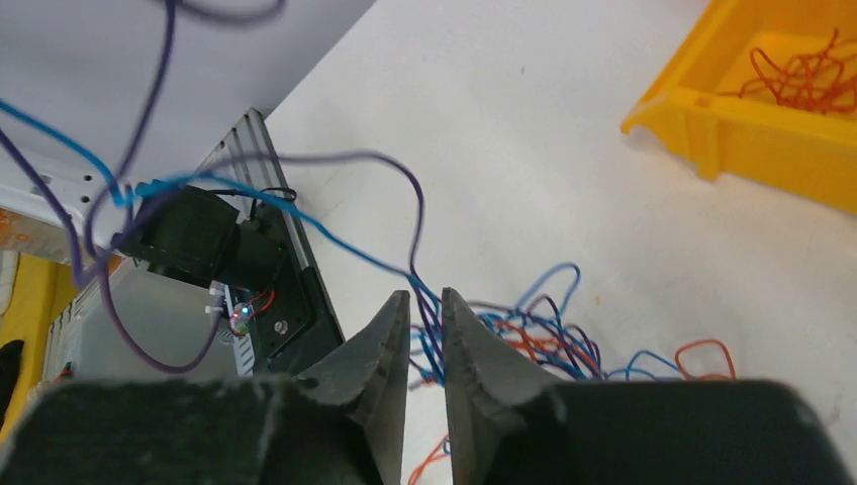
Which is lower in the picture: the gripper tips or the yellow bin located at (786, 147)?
the gripper tips
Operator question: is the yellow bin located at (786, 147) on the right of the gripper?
yes
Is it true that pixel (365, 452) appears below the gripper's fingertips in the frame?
yes
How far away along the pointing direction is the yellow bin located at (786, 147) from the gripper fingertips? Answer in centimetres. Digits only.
8.1
